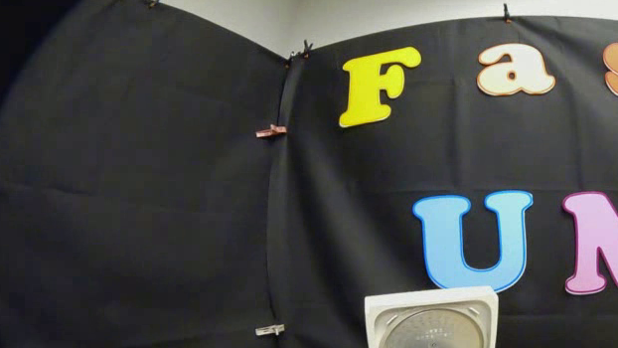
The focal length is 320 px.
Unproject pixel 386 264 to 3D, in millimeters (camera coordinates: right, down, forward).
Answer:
(216, 294, 850)

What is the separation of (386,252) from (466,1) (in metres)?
1.077

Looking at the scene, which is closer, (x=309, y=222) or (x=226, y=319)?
(x=226, y=319)

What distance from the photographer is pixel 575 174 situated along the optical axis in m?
0.603

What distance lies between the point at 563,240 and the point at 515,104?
456 mm

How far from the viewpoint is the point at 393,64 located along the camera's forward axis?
1.016 metres

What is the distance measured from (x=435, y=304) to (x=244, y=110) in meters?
0.944

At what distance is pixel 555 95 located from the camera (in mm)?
682

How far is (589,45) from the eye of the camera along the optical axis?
63.3 centimetres

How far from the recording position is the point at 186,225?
866 millimetres

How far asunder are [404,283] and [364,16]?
1181 mm

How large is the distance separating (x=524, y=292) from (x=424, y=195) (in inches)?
16.10

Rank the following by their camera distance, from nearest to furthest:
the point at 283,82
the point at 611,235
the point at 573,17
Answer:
the point at 611,235, the point at 573,17, the point at 283,82

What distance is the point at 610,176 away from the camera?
0.532 meters

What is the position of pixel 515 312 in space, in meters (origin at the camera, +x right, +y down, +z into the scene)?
(0.504, 0.394, 0.601)

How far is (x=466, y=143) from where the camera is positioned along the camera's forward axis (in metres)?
0.795

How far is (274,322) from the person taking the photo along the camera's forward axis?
0.989m

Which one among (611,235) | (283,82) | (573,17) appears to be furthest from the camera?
(283,82)

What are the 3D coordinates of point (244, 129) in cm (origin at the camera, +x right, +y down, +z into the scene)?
(-23.3, -17.8, 110.2)

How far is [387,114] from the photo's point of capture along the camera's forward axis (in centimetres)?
96.6

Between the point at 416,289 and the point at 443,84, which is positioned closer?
the point at 416,289

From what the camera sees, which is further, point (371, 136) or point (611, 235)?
point (371, 136)

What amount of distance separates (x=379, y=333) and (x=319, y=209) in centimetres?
57.1
